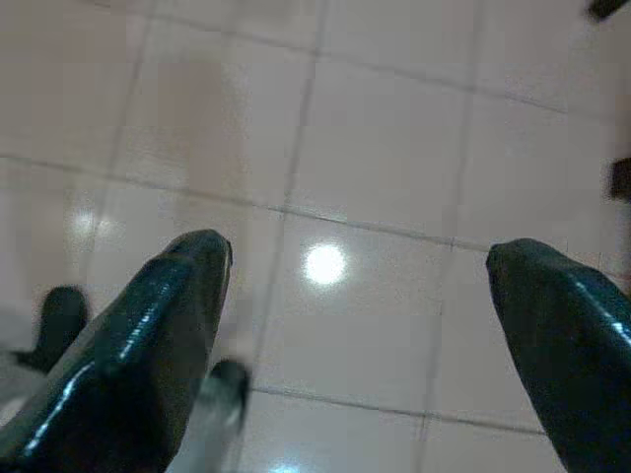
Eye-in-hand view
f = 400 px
Range to the spot at pixel (356, 252)?
Answer: That's 68.9 centimetres.
How far is the spot at pixel (564, 87) from me, looking through this camera?
Answer: 85.7 centimetres, roughly.
Measure the straight-line distance from the spot at pixel (347, 441) to the spot at pixel (272, 181).
Answer: 44.7 centimetres
How far does the spot at pixel (347, 441) lie from the point of view of this shot?
Answer: Estimated at 64.8 centimetres.
Estimate how far from the lens the spot at pixel (143, 132) is.
Answer: Estimated at 65.9 centimetres.
